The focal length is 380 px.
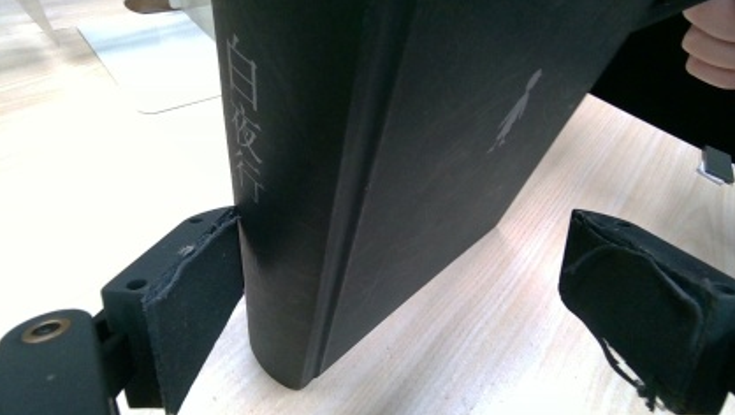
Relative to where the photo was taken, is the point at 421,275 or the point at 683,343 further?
the point at 421,275

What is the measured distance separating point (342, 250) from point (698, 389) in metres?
0.066

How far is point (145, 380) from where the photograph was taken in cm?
6.3

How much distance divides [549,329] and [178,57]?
0.309 m

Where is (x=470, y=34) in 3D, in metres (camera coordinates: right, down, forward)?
(0.019, -0.032, 0.070)

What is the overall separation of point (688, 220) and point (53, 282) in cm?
37.9

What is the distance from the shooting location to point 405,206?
10.2 centimetres

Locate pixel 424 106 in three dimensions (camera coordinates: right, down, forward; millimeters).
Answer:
(11, -20, 75)

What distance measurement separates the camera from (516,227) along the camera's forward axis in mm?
235

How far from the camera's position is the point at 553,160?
0.291 m

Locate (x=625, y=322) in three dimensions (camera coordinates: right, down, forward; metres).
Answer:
(0.049, 0.022, 0.073)

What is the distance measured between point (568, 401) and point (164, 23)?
1.264 feet

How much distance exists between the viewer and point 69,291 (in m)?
0.161

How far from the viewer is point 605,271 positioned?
7.7 cm

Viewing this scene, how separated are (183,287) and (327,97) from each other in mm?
43

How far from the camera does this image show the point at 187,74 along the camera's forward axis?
275 mm

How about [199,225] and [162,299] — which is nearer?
[162,299]

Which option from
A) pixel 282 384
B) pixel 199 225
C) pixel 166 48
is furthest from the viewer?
pixel 166 48

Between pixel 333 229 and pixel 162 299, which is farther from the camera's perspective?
pixel 333 229

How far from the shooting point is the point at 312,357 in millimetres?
131

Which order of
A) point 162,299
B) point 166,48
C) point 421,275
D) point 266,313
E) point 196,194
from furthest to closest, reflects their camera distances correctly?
point 166,48 → point 196,194 → point 421,275 → point 266,313 → point 162,299

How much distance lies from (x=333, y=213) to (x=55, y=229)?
171 millimetres

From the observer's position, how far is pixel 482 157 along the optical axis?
0.125 metres
